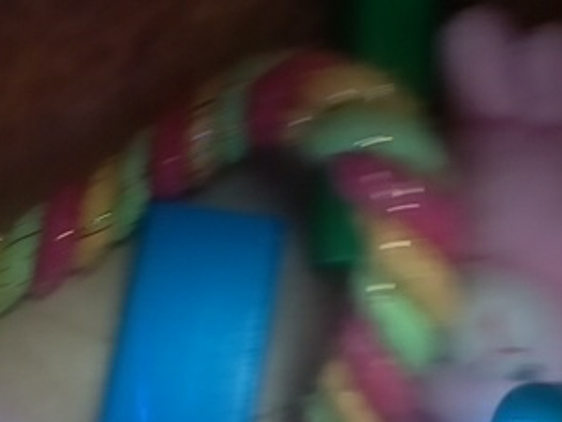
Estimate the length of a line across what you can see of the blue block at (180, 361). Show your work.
Actual span: about 3.0 cm
Edge pixels: (116, 351), (260, 375)
Apparent span = sqrt((260 - 116)^2 + (375 - 351)^2) = 146 px
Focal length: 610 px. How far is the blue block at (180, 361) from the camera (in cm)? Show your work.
Depth = focal length * actual span / apparent span = 610 * 3.0 / 146 = 12.5 cm
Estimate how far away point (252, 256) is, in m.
0.132
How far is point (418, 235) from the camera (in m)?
0.103
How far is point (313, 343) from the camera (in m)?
0.137
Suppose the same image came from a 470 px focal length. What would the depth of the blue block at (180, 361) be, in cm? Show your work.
Depth = focal length * actual span / apparent span = 470 * 3.0 / 146 = 9.7 cm
